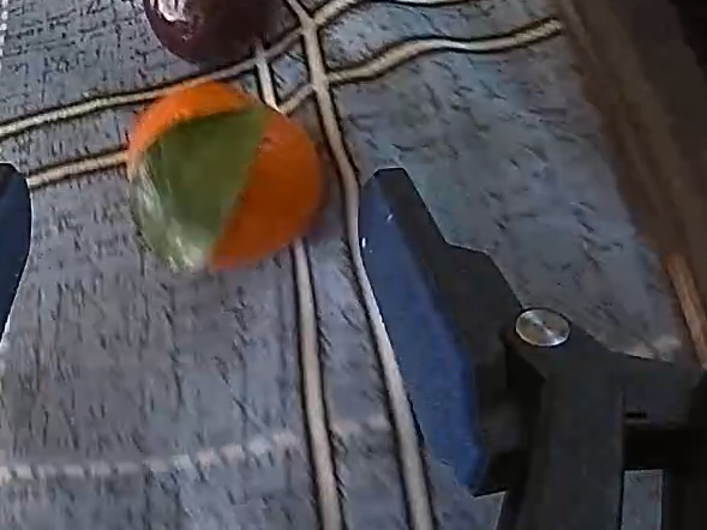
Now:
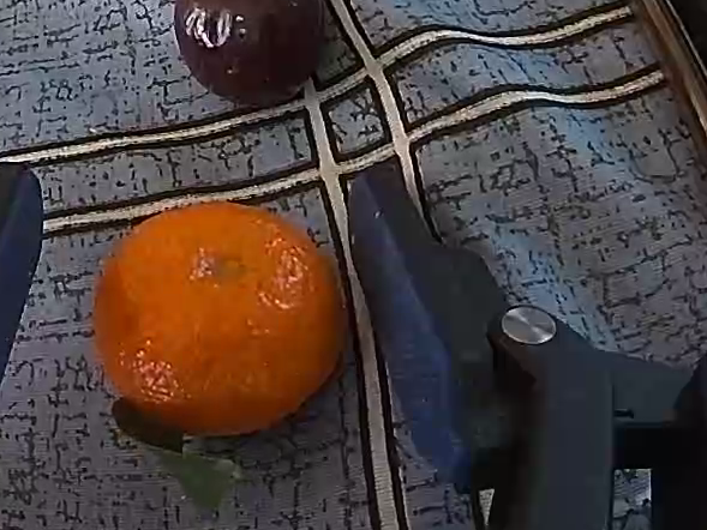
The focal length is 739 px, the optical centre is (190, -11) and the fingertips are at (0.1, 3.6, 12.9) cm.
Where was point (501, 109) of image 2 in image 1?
[407, 56]
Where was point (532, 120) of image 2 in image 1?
[433, 64]
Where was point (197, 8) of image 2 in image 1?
out of view
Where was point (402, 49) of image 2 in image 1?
[328, 11]
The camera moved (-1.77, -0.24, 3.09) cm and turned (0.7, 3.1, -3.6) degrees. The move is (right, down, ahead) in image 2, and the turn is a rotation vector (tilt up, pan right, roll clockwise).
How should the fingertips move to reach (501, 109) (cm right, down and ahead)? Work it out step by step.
In image 1: (407, 56)
Lens distortion: too large to triangulate
Depth by eye ≈ 11.7 cm
Right of the camera ≈ 5.3 cm
Down from the camera ≈ 2.0 cm
From the fingertips = (right, down, depth) - fingertips = (5.3, 2.0, 11.7) - (0.1, 3.6, 12.9) = (5.2, -1.6, -1.2) cm
Would closing now pinch that exact spot? no
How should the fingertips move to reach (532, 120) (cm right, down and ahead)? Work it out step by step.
In image 1: (433, 64)
Lens distortion: too large to triangulate
Depth by eye ≈ 11.3 cm
Right of the camera ≈ 5.7 cm
Down from the camera ≈ 2.2 cm
From the fingertips = (right, down, depth) - fingertips = (5.7, 2.2, 11.3) - (0.1, 3.6, 12.9) = (5.6, -1.4, -1.6) cm
Would closing now pinch that exact spot? no
